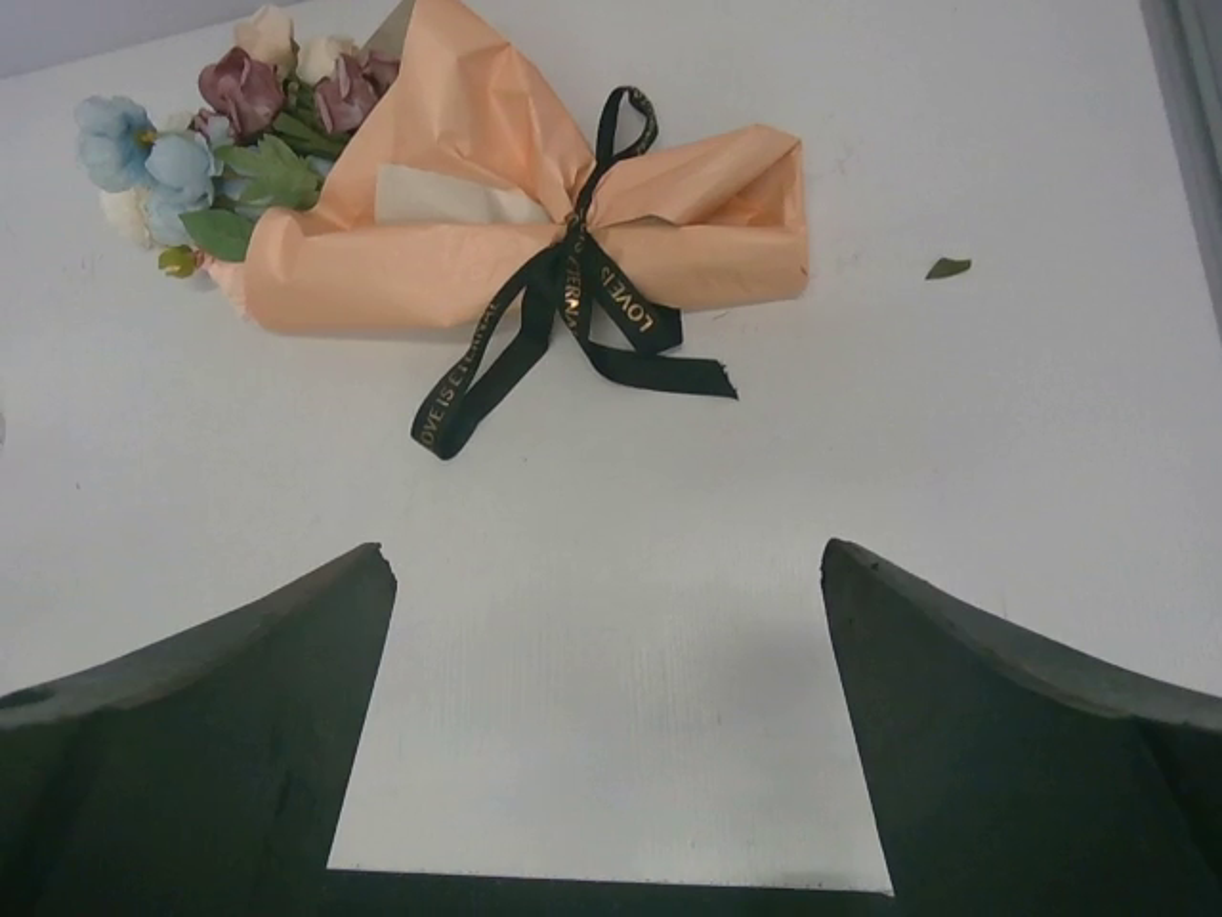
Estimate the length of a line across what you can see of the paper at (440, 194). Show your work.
Physical span ≈ 9.8 cm
Opposite edges: (377, 194), (524, 194)
Span in the image = 524 − 377 = 147 px
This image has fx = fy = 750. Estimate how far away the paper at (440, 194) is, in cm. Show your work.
Depth = focal length × physical span ÷ span in the image = 750 × 9.8 ÷ 147 = 50.0 cm
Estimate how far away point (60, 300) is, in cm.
63.9
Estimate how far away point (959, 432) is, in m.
0.437
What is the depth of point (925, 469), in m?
0.437
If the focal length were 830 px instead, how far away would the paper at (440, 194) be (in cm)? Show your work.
Depth = focal length × physical span ÷ span in the image = 830 × 9.8 ÷ 147 = 55.3 cm
